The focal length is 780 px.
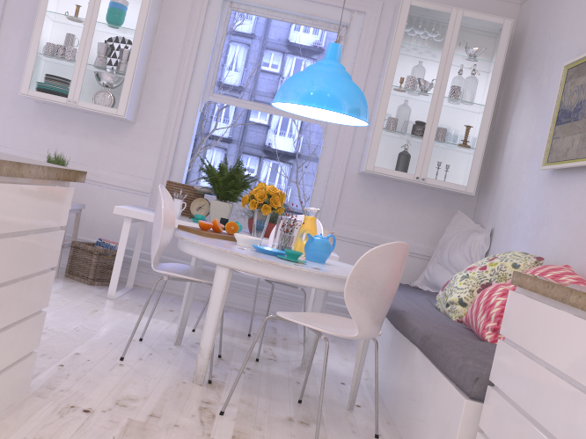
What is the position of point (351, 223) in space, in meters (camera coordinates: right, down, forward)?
(0.45, 0.03, 6.13)

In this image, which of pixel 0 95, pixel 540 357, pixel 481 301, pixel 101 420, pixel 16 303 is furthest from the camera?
pixel 0 95

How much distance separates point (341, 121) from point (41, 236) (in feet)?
7.81

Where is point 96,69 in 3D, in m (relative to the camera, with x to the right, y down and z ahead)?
(-1.46, -1.11, 5.67)

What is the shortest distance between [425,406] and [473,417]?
54 cm

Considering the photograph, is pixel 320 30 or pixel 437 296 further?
pixel 320 30

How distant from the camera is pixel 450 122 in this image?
5.73m

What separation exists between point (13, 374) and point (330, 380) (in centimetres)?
205

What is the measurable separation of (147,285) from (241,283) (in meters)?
0.74

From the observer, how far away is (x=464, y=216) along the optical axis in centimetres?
592

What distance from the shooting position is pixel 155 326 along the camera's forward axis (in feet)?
15.2

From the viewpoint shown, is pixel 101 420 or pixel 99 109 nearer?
pixel 101 420

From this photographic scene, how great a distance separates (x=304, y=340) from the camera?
4660mm

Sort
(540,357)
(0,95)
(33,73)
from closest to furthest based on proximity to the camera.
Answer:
(540,357) → (33,73) → (0,95)

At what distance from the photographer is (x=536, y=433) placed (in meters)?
2.13

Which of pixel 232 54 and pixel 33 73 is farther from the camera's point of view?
pixel 232 54

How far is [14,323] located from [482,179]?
4330 millimetres

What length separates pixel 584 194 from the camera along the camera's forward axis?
4028 mm

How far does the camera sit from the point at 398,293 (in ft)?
16.3

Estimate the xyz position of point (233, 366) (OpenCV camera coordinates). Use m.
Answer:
(-0.31, 0.76, 4.08)

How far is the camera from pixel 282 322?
5.90 meters

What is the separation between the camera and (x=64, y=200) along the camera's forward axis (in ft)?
9.10

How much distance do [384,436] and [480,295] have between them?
2.61 feet
